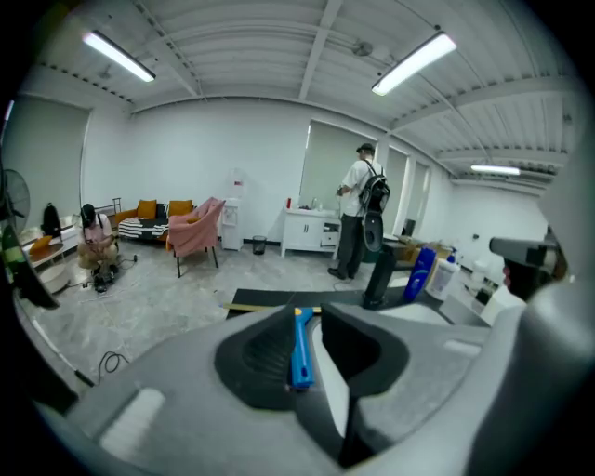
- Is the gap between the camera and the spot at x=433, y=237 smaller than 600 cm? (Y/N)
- Y.
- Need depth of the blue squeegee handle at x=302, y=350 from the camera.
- 21 cm.
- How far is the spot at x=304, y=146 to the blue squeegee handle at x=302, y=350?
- 280 cm.
